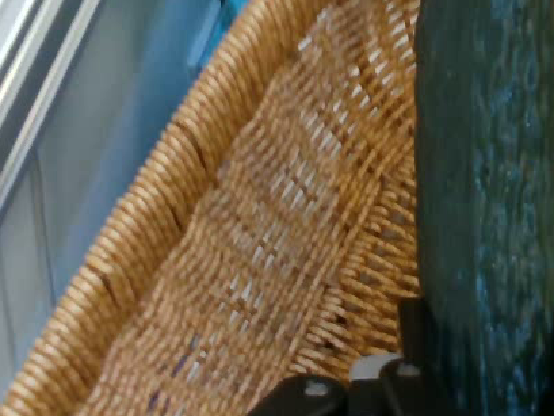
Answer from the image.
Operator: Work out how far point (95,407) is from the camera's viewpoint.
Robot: 21.7cm.
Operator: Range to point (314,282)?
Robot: 26.2cm.
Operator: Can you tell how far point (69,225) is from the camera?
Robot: 63.1cm.
